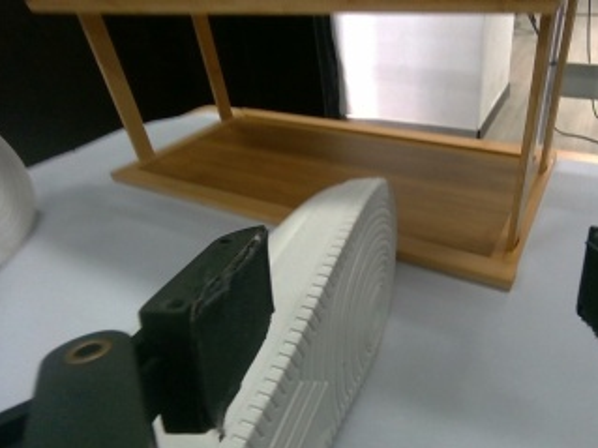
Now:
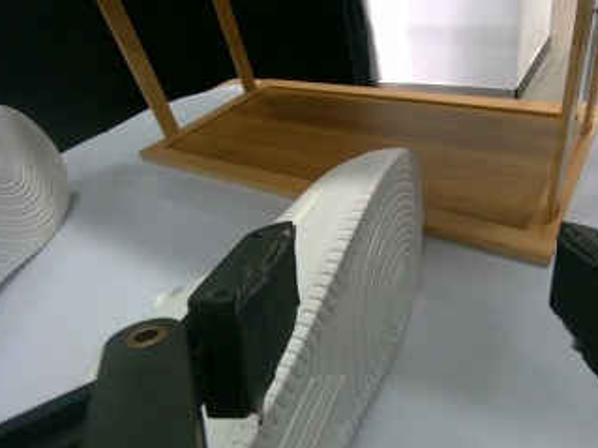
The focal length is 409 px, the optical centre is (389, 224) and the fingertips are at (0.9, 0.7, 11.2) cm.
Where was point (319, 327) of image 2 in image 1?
[309, 333]
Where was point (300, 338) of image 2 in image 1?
[294, 343]
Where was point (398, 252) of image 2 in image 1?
[376, 272]
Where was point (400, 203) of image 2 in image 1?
[379, 227]
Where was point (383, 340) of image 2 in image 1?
[360, 354]
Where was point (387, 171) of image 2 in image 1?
[369, 197]
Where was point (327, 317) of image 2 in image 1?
[316, 325]
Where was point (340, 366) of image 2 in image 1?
[324, 373]
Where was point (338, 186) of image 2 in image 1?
[325, 209]
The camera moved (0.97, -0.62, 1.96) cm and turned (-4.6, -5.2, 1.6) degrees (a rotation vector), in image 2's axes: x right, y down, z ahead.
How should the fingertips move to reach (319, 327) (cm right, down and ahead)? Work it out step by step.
Same point in image 1: (309, 333)
Lens distortion: small
Without the rotation = (309, 333) rotated by (4.6, 5.2, -1.6) degrees = (351, 299)
Shift in x = 351 - 319 = 32 px
Pixels from centre = 351 - 389 = -38 px
Depth = (focal length * move right - pixels from centre * move ahead) / shift = (409 * 0.97 - (-38) * 1.96) / 32 = (396.73 - (-74.48)) / 32 = 471.21 / 32 = 14.7 cm
Right of the camera = (x - centre x) * depth / focal length = (319 - 389) * 14.7 / 409 = -2.5 cm
Down from the camera = (y - centre y) * depth / focal length = (327 - 224) * 14.7 / 409 = 3.7 cm
From the fingertips = (right, down, depth) - fingertips = (-2.5, 3.7, 14.7) - (0.9, 0.7, 11.2) = (-3.4, 3.0, 3.5) cm
Would the fingertips close on that exact spot? no
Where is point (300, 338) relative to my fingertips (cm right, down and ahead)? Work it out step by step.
Same point in image 1: (294, 343)
Lens distortion: small
Without the rotation = (294, 343) rotated by (4.6, 5.2, -1.6) degrees = (337, 308)
Shift in x = 337 - 300 = 37 px
Pixels from centre = 337 - 389 = -52 px
Depth = (focal length * move right - pixels from centre * move ahead) / shift = (409 * 0.97 - (-52) * 1.96) / 37 = (396.73 - (-101.92)) / 37 = 498.65 / 37 = 13.5 cm
Right of the camera = (x - centre x) * depth / focal length = (300 - 389) * 13.5 / 409 = -2.9 cm
Down from the camera = (y - centre y) * depth / focal length = (338 - 224) * 13.5 / 409 = 3.8 cm
From the fingertips = (right, down, depth) - fingertips = (-2.9, 3.8, 13.5) - (0.9, 0.7, 11.2) = (-3.8, 3.1, 2.3) cm
Would the fingertips close on that exact spot? no
